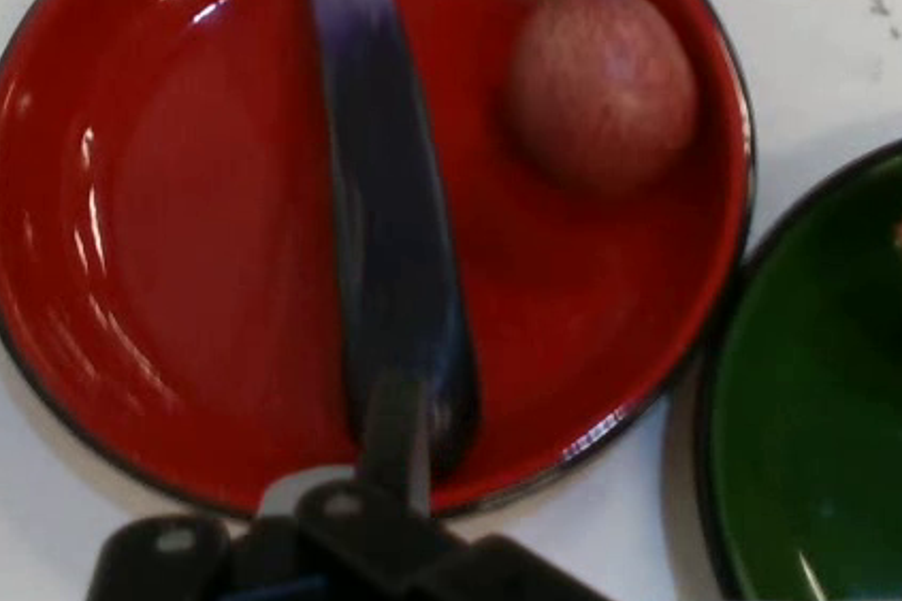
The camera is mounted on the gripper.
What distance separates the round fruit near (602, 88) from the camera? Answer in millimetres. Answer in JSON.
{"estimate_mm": 381}
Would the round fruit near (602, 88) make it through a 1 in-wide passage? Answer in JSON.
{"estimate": false}
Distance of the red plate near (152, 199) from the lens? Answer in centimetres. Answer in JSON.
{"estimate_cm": 43.1}
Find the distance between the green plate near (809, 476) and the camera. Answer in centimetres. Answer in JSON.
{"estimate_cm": 37.6}
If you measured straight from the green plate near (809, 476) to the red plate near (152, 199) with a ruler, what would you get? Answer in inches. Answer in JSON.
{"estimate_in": 8.9}
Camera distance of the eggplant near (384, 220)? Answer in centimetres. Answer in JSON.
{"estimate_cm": 38.3}
